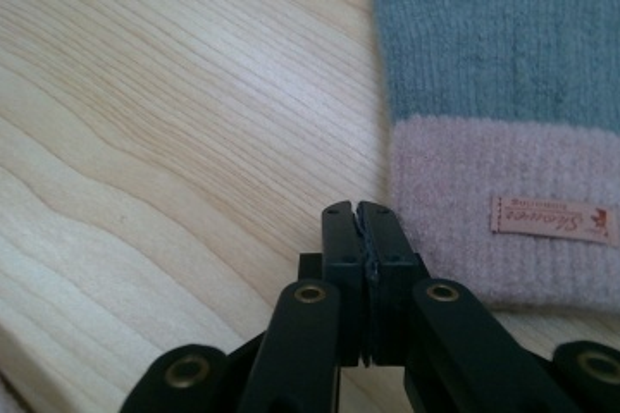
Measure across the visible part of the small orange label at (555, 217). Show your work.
Real size ~ 1.1 cm
Opposite edges: (553, 236), (557, 200)
Size in the image = sqrt((557 - 553)**2 + (236 - 200)**2) = 36 px
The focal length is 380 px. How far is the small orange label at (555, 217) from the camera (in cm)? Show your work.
Depth = focal length * real size / size in the image = 380 * 1.1 / 36 = 11.6 cm
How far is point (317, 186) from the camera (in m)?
0.120
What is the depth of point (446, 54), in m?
0.126
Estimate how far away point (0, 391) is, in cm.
10.8
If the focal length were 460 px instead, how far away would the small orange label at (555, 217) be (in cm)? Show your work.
Depth = focal length * real size / size in the image = 460 * 1.1 / 36 = 14.1 cm
